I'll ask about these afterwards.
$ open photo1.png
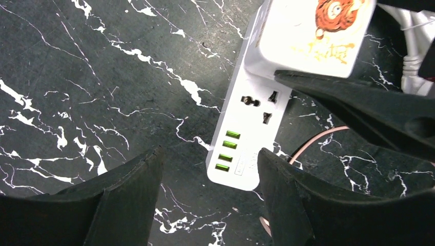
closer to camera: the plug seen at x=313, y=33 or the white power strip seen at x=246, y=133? the plug
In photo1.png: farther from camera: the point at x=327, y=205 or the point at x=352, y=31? the point at x=352, y=31
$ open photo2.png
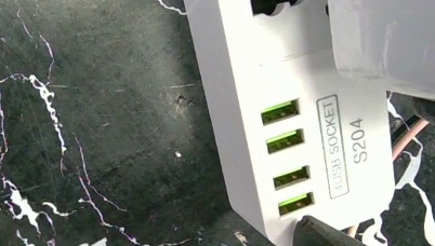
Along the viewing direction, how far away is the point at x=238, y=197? 0.164 m
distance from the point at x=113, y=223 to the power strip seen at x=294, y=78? 0.080 m
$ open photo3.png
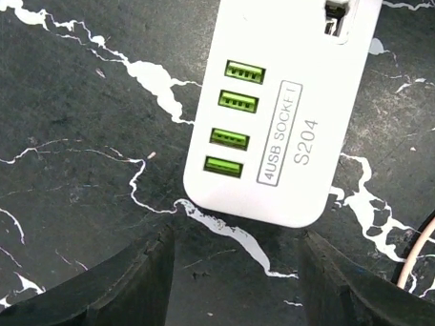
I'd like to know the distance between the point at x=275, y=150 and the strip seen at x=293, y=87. 0.021 m
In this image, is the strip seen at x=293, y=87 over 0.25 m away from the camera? nope
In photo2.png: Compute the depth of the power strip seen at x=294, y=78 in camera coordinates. 0.143 m
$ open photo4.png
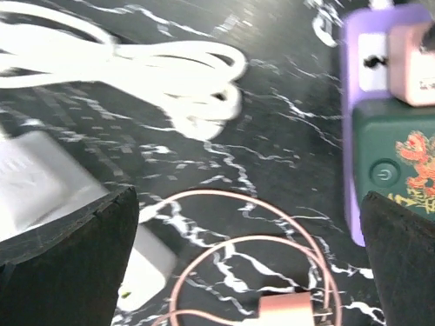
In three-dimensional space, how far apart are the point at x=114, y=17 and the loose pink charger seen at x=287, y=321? 0.262 m
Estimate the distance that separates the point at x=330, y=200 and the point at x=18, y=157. 0.222 m
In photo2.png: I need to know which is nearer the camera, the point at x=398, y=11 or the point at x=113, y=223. the point at x=398, y=11
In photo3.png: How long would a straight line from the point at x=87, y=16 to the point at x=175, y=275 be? 0.108 m
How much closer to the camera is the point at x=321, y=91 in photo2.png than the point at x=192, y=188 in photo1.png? 0.084 m
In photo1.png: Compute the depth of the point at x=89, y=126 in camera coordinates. 0.213 m
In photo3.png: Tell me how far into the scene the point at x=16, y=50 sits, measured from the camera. 0.163 m
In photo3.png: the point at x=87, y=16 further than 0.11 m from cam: yep
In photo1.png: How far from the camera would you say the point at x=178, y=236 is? 0.239 m
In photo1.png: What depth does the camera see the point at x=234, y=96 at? 0.184 m
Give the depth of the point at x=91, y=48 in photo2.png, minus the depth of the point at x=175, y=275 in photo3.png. -0.024 m
